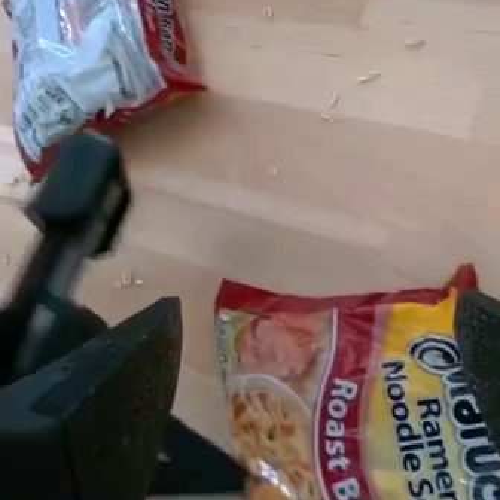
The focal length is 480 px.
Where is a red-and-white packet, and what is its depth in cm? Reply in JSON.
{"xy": [100, 40], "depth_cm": 24.3}
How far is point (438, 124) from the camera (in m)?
0.226
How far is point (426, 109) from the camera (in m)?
0.229
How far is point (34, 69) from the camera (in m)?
0.266
